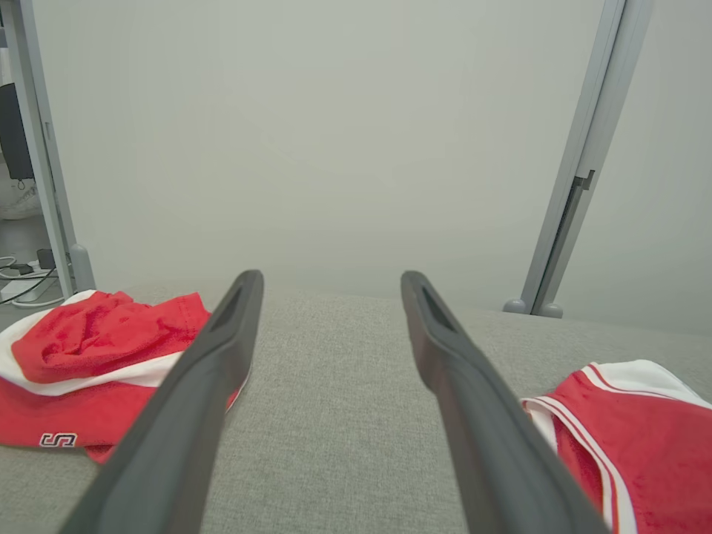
### Need the closer of the surface at (x=377, y=440) and the surface at (x=660, y=185) to the camera.
the surface at (x=377, y=440)

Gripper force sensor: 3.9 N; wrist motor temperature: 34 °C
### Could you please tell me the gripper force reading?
It is 3.9 N.

### please estimate depth for the jersey near (x=655, y=445)
Roughly is fine.
246 mm

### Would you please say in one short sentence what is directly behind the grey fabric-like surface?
A plain, pale upright panel stands behind the grey surface.

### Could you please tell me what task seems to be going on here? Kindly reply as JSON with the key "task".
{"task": "handling clothing, possibly folding or sorting it"}

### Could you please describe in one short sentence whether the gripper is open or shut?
The gripper is open, with a clear gap between its two fingers.

